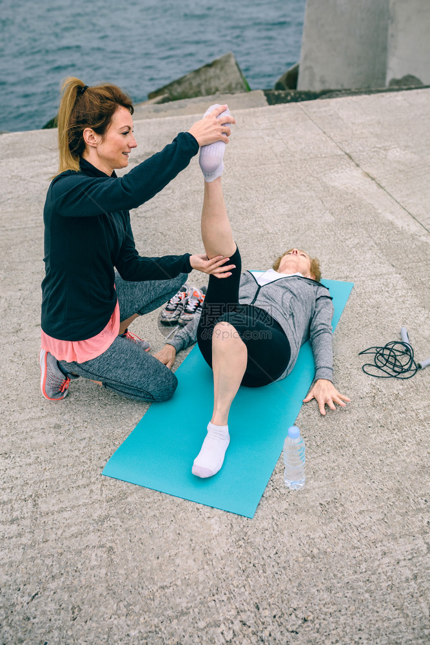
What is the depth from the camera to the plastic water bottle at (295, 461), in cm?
204.1
